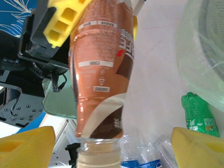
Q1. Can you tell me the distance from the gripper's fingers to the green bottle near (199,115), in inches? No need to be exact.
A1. 12 inches

